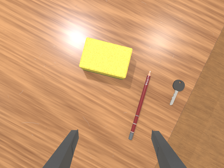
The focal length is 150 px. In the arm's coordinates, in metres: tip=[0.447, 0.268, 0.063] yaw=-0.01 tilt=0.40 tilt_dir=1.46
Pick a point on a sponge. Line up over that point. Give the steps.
Sponge: pixel (106, 58)
Spot straight below the gripper: (111, 114)
Error right in the picture ≈ -0.011 m
Error up in the picture ≈ 0.103 m
Picture right, in the arm's axes = (cos(yaw), sin(yaw)) = (cos(-0.01), sin(-0.01)) = (1.000, -0.010)
Picture up, in the arm's axes = (-sin(yaw), cos(yaw)) = (0.010, 1.000)
Move = error right × picture right + error up × picture up = -0.011 × (1.000, -0.010) + 0.103 × (0.010, 1.000) = (-0.010, 0.103) m
Target = tip + move = (0.447, 0.268) + (-0.010, 0.103) = (0.437, 0.371) m
Distance to move = √((-0.010)² + 0.103²) = 0.103 m
Already lined up (within 0.02 m)? 0.103 ≥ 0.02, so no
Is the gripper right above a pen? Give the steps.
Pen: pixel (139, 106)
Spot straight below the gripper: (111, 114)
Error right in the picture ≈ 0.055 m
Error up in the picture ≈ 0.017 m
Picture right, in the arm's axes = (cos(yaw), sin(yaw)) = (cos(-0.01), sin(-0.01)) = (1.000, -0.010)
Picture up, in the arm's axes = (-sin(yaw), cos(yaw)) = (0.010, 1.000)
Move = error right × picture right + error up × picture up = 0.055 × (1.000, -0.010) + 0.017 × (0.010, 1.000) = (0.055, 0.016) m
Target = tip + move = (0.447, 0.268) + (0.055, 0.016) = (0.502, 0.284) m
Distance to move = √(0.055² + 0.016²) = 0.057 m
Lined up (within 0.02 m)? 0.057 ≥ 0.02, so no
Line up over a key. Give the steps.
Key: pixel (177, 88)
Spot straight below the gripper: (111, 114)
Error right in the picture ≈ 0.131 m
Error up in the picture ≈ 0.051 m
Picture right, in the arm's axes = (cos(yaw), sin(yaw)) = (cos(-0.01), sin(-0.01)) = (1.000, -0.010)
Picture up, in the arm's axes = (-sin(yaw), cos(yaw)) = (0.010, 1.000)
Move = error right × picture right + error up × picture up = 0.131 × (1.000, -0.010) + 0.051 × (0.010, 1.000) = (0.132, 0.050) m
Target = tip + move = (0.447, 0.268) + (0.132, 0.050) = (0.579, 0.318) m
Distance to move = √(0.132² + 0.050²) = 0.141 m
Already lined up (within 0.02 m)? 0.141 ≥ 0.02, so no
